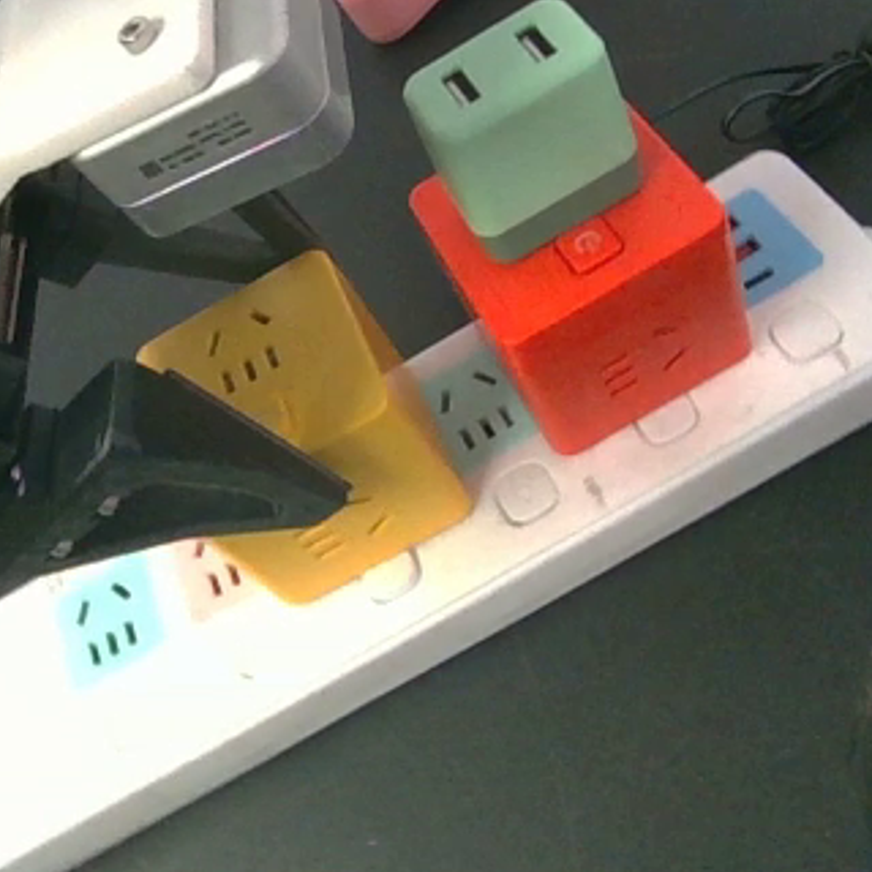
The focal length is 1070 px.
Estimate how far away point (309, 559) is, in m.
0.274
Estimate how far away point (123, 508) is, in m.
0.227
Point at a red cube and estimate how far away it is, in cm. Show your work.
Location: (619, 317)
Endpoints: (485, 327), (712, 197)
Span in the image = sqrt((712 - 485)^2 + (327 - 197)^2) = 262 px
Real span ≈ 5.8 cm
Distance = focal length * real span / span in the image = 1070 * 5.8 / 262 = 23.7 cm
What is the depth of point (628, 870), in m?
0.253
